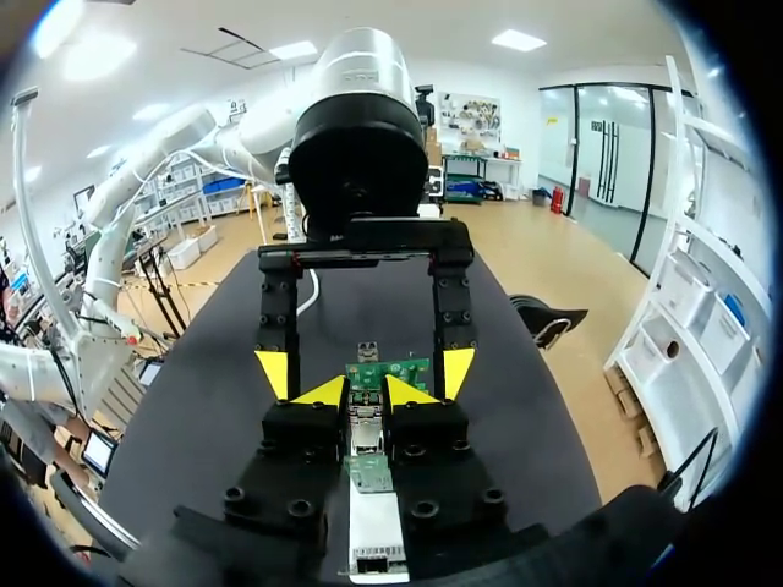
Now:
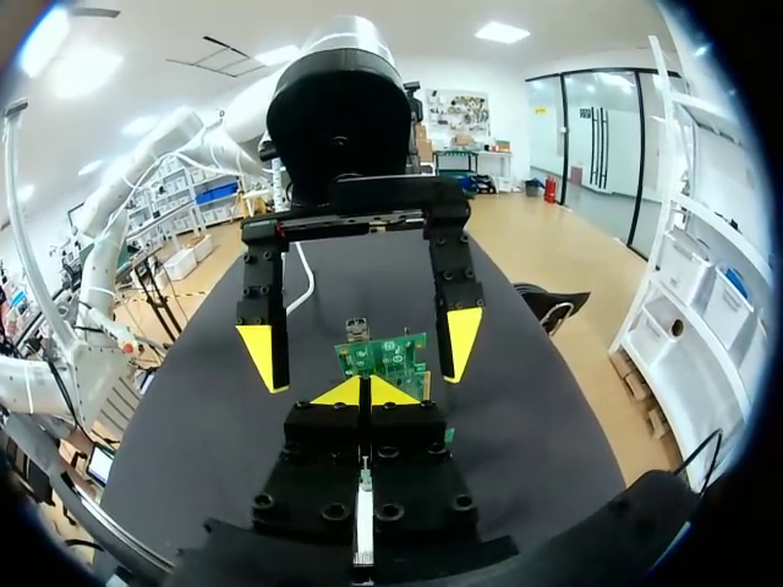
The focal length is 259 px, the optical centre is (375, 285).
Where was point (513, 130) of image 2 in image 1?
[523, 138]
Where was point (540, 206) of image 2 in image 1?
[545, 216]
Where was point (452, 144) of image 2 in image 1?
[461, 149]
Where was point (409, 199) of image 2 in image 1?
[417, 244]
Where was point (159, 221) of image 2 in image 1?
[165, 210]
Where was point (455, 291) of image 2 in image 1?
[453, 332]
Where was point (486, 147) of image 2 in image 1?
[495, 153]
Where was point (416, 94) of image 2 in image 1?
[429, 97]
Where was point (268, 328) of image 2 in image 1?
[284, 355]
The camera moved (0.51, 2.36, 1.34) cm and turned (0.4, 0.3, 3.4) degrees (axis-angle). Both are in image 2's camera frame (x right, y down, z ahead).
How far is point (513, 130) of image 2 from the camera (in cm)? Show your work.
In image 1: (523, 138)
Lens distortion: too large to triangulate
Depth by eye ≈ 332.4 cm
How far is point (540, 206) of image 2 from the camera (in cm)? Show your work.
In image 1: (545, 216)
Lens distortion: too large to triangulate
Depth by eye ≈ 312.6 cm
